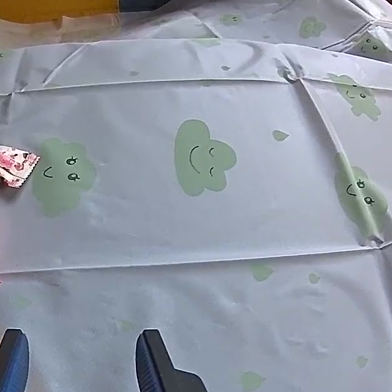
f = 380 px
What's the distance to the cloud-print tablecloth at (277, 208) from the camera position?
Answer: roughly 10.1 inches
What's the distance to the point at (139, 251) from the camera position?
Answer: roughly 8.8 inches
What's the distance to the point at (250, 104) from the camera position?
Answer: roughly 12.4 inches
